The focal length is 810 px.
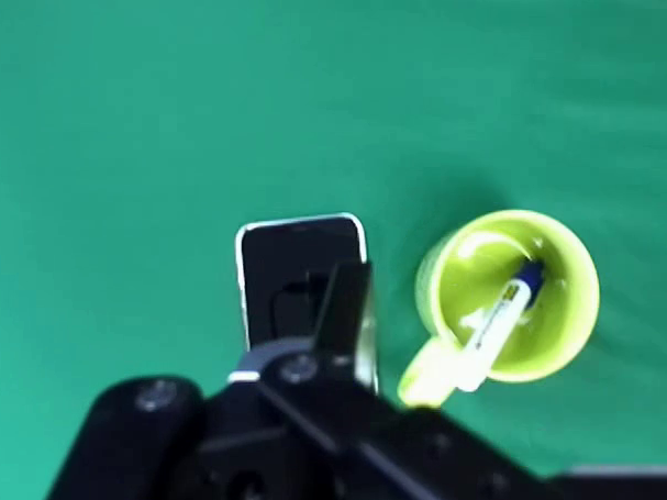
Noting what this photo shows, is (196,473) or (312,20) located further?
(312,20)

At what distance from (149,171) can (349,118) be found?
122 mm

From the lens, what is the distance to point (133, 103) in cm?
49.5

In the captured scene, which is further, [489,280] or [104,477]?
[489,280]

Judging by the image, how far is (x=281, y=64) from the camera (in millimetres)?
496

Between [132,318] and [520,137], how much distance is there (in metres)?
0.256

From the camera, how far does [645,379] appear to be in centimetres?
49.1

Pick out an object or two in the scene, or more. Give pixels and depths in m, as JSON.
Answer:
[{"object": "marker", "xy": [499, 325], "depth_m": 0.400}]

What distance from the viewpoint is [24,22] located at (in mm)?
498

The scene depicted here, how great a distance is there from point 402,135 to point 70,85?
7.78 inches

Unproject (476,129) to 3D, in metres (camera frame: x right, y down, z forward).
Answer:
(0.089, -0.076, 0.495)

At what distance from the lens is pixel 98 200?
1.619 feet

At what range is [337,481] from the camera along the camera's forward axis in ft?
0.334

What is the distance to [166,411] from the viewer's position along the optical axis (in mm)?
110

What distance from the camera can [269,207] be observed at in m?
0.493

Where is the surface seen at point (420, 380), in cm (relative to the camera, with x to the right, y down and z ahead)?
(4.6, 6.7, 41.9)

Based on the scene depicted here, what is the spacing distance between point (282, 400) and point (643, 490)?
0.157 ft
